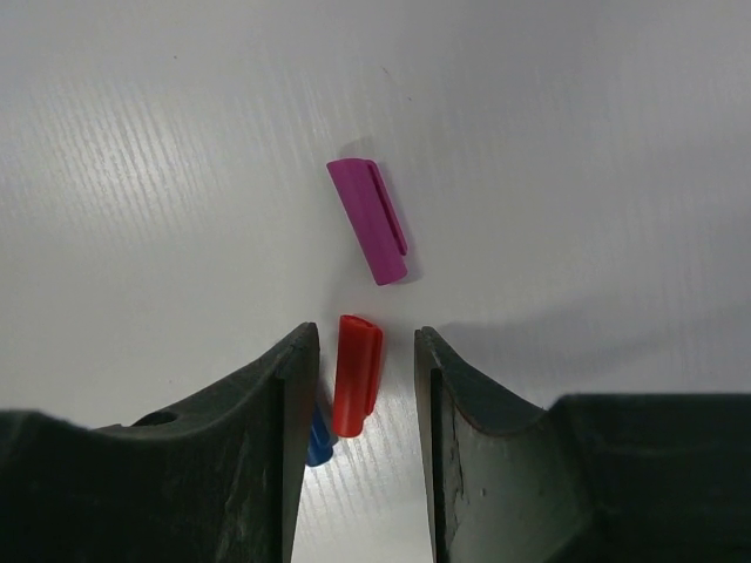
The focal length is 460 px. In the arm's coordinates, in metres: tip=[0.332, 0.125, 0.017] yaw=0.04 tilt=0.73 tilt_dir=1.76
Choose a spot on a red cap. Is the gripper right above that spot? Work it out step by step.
Red cap: pixel (360, 339)
Going straight down, the gripper lands at: (377, 326)
Error right in the picture ≈ -0.005 m
Error up in the picture ≈ -0.005 m
Picture right, in the arm's axes = (cos(yaw), sin(yaw)) = (cos(0.04), sin(0.04)) = (0.999, 0.040)
Picture up, in the arm's axes = (-sin(yaw), cos(yaw)) = (-0.040, 0.999)
Move = error right * picture right + error up * picture up = -0.005 * (0.999, 0.040) + (-0.005) * (-0.040, 0.999) = (-0.005, -0.005) m
Target = tip + move = (0.332, 0.125) + (-0.005, -0.005) = (0.327, 0.120) m
Distance to move = sqrt((-0.005)^2 + (-0.005)^2) = 0.007 m
Lined up (within 0.02 m)? 0.007 < 0.02, so yes
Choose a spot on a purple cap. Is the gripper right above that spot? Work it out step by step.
Purple cap: pixel (356, 176)
Going straight down, the gripper lands at: (377, 326)
Error right in the picture ≈ -0.006 m
Error up in the picture ≈ 0.048 m
Picture right, in the arm's axes = (cos(yaw), sin(yaw)) = (cos(0.04), sin(0.04)) = (0.999, 0.040)
Picture up, in the arm's axes = (-sin(yaw), cos(yaw)) = (-0.040, 0.999)
Move = error right * picture right + error up * picture up = -0.006 * (0.999, 0.040) + 0.048 * (-0.040, 0.999) = (-0.008, 0.048) m
Target = tip + move = (0.332, 0.125) + (-0.008, 0.048) = (0.324, 0.173) m
Distance to move = sqrt((-0.008)^2 + 0.048^2) = 0.049 m
Lined up (within 0.02 m)? 0.049 >= 0.02, so no
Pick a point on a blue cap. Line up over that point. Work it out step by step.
Blue cap: pixel (319, 445)
Going straight down, the gripper lands at: (377, 326)
Error right in the picture ≈ -0.021 m
Error up in the picture ≈ -0.043 m
Picture right, in the arm's axes = (cos(yaw), sin(yaw)) = (cos(0.04), sin(0.04)) = (0.999, 0.040)
Picture up, in the arm's axes = (-sin(yaw), cos(yaw)) = (-0.040, 0.999)
Move = error right * picture right + error up * picture up = -0.021 * (0.999, 0.040) + (-0.043) * (-0.040, 0.999) = (-0.019, -0.044) m
Target = tip + move = (0.332, 0.125) + (-0.019, -0.044) = (0.313, 0.081) m
Distance to move = sqrt((-0.019)^2 + (-0.044)^2) = 0.048 m
Lined up before the move (within 0.02 m)? 0.048 >= 0.02, so no
